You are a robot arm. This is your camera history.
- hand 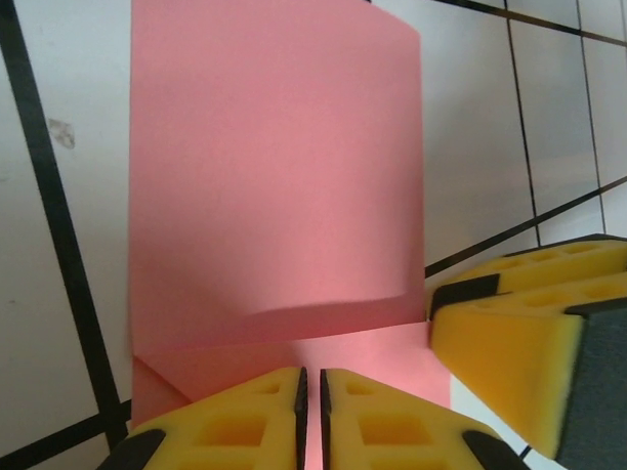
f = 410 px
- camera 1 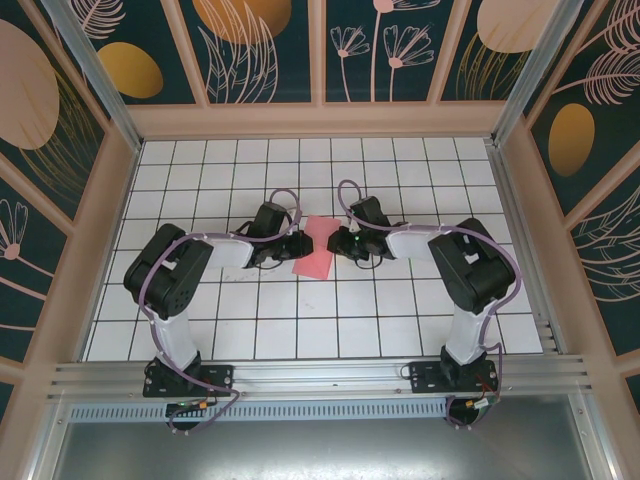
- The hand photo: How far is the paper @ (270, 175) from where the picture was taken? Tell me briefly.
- 0.11m or so.
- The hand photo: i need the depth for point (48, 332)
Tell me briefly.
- Approximately 0.07m.
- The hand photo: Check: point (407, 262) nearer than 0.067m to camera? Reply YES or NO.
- NO
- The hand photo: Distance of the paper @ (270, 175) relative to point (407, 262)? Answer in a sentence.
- I'd say 0.06m.
